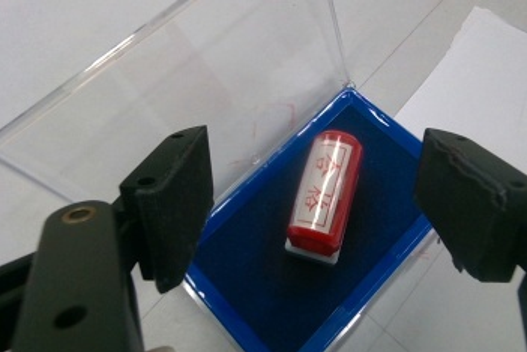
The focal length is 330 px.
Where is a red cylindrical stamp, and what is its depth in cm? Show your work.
Location: (323, 196)
Edge pixels: (309, 256), (342, 131)
Span in pixels = sqrt((342 - 309)**2 + (256 - 131)**2) = 129 px
Real span ~ 5.8 cm
Distance = focal length * real span / span in pixels = 330 * 5.8 / 129 = 14.8 cm
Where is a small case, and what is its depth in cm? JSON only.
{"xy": [275, 294], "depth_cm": 15.0}
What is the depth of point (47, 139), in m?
0.200
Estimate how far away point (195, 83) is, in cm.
20.8
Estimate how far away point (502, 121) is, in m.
0.188
